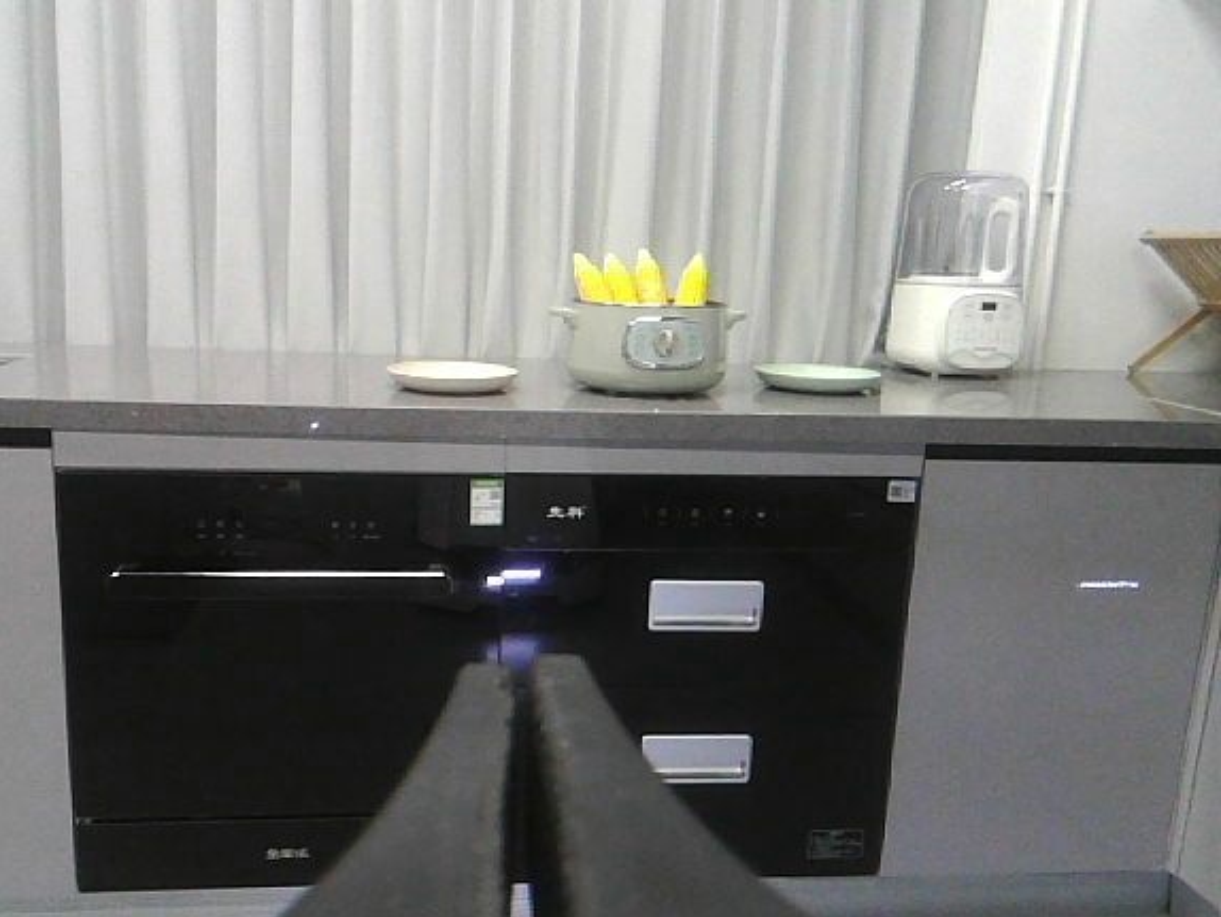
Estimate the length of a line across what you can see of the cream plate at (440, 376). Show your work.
Real size ~ 17.9 cm
Edge pixels: (392, 376), (515, 376)
Size in the image = 515 - 392 = 123 px
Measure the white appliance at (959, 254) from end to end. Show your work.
Real size ~ 35.9 cm
Edge pixels: (952, 372), (964, 172)
Size in the image = sqrt((964 - 952)**2 + (372 - 172)**2) = 200 px
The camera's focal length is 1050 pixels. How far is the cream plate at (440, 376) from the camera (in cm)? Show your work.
Distance = focal length * real size / size in the image = 1050 * 17.9 / 123 = 152.8 cm
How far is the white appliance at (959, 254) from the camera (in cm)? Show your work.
Distance = focal length * real size / size in the image = 1050 * 35.9 / 200 = 188.5 cm
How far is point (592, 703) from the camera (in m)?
0.10
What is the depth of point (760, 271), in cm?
201.4
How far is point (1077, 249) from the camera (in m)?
2.08
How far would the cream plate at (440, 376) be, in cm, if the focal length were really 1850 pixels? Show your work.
Distance = focal length * real size / size in the image = 1850 * 17.9 / 123 = 269.2 cm
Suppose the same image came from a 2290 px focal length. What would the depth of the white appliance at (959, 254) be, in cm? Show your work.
Distance = focal length * real size / size in the image = 2290 * 35.9 / 200 = 411.1 cm
